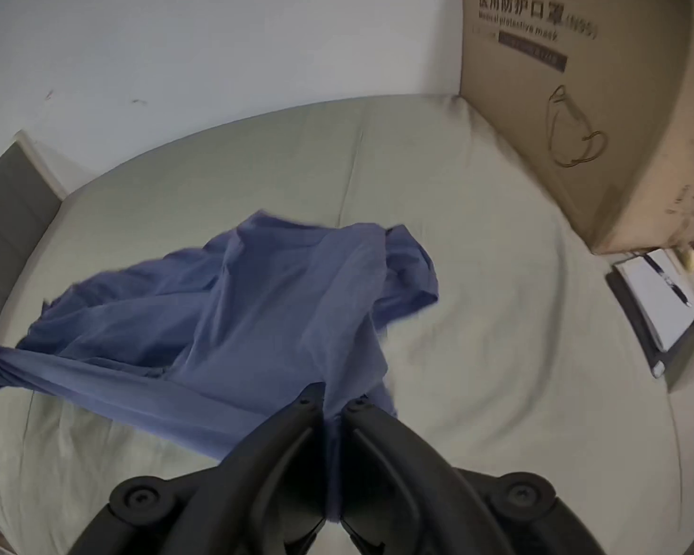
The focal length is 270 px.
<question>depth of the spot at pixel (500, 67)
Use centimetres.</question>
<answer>39.7 cm</answer>
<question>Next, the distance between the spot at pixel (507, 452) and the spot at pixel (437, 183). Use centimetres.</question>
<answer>36.0 cm</answer>
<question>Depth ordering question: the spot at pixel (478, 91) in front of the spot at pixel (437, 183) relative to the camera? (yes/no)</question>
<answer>No</answer>
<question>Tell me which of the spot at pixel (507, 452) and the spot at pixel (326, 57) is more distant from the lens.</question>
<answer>The spot at pixel (326, 57)</answer>
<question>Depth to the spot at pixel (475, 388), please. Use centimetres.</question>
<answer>21.9 cm</answer>
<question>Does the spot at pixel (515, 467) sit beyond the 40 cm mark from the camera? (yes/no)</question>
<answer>No</answer>
